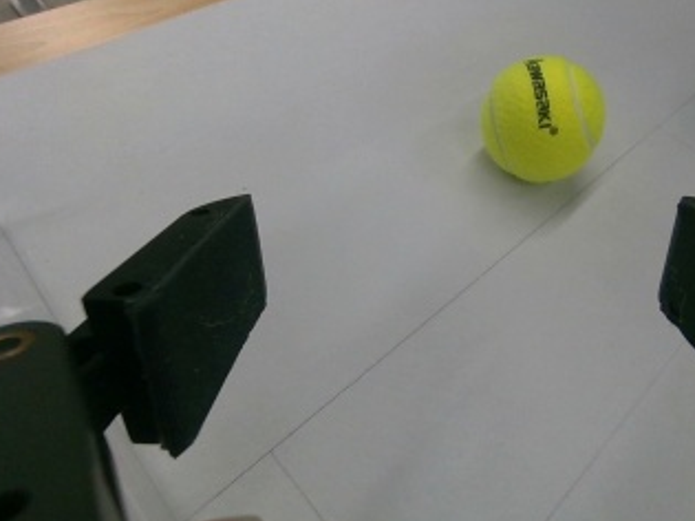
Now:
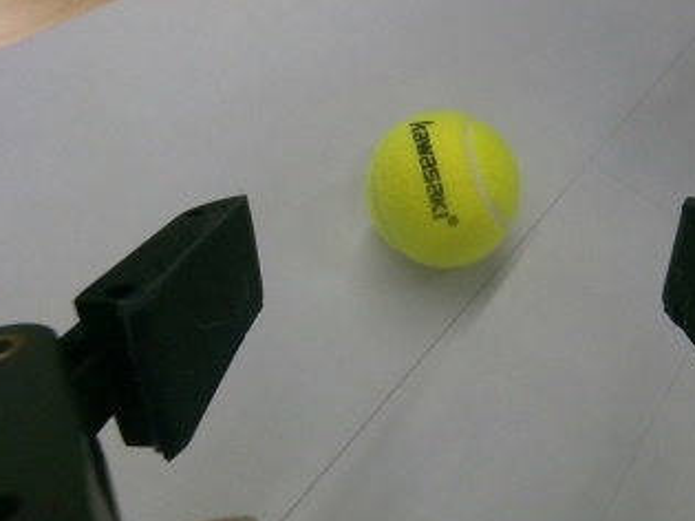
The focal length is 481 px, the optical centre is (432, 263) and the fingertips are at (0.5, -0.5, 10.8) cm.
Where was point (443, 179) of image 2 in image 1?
[549, 97]
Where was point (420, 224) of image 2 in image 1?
[527, 132]
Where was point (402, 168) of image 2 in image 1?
[518, 89]
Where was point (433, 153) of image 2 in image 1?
[543, 78]
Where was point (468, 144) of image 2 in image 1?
[570, 74]
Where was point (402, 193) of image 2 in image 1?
[516, 107]
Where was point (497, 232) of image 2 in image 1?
[585, 150]
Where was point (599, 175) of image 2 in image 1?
[666, 137]
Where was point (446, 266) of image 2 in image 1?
[539, 180]
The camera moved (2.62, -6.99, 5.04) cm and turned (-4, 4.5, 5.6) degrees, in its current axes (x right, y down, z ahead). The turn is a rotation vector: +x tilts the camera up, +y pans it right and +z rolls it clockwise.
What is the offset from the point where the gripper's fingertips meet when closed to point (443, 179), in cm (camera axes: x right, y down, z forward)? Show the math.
Match in image 1: (549, 97)
Lens distortion: small
With the camera's turn undone = (549, 97) rotated by (4, -4.5, -5.6) degrees = (494, 52)
Parallax in y = 52 - 179 = -127 px
Pixels from centre = 52 - 263 = -211 px
Depth = (focal length * move down - pixels from centre * move ahead) / parallax = (481 * (-6.99) - (-211) * 5.04) / (-127) = (-3362.19 - (-1063.44)) / (-127) = -2298.75 / (-127) = 18.1 cm
Right of the camera = (x - centre x) * depth / focal length = (443 - 432) * 18.1 / 481 = 0.4 cm
Down from the camera = (y - centre y) * depth / focal length = (179 - 263) * 18.1 / 481 = -3.2 cm
From the fingertips = (right, down, depth) - fingertips = (0.4, -3.2, 18.1) - (0.5, -0.5, 10.8) = (-0.1, -2.7, 7.3) cm
Is that point where the fingertips would close? no
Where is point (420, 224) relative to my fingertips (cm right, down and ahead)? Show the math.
Match in image 1: (527, 132)
Lens distortion: small
With the camera's turn undone = (527, 132) rotated by (4, -4.5, -5.6) degrees = (475, 90)
Parallax in y = 90 - 224 = -134 px
Pixels from centre = 90 - 263 = -173 px
Depth = (focal length * move down - pixels from centre * move ahead) / parallax = (481 * (-6.99) - (-173) * 5.04) / (-134) = (-3362.19 - (-871.92)) / (-134) = -2490.27 / (-134) = 18.6 cm
Right of the camera = (x - centre x) * depth / focal length = (420 - 432) * 18.6 / 481 = -0.5 cm
Down from the camera = (y - centre y) * depth / focal length = (224 - 263) * 18.6 / 481 = -1.5 cm
From the fingertips = (right, down, depth) - fingertips = (-0.5, -1.5, 18.6) - (0.5, -0.5, 10.8) = (-1.0, -1.0, 7.8) cm
Is that point where the fingertips would close? no
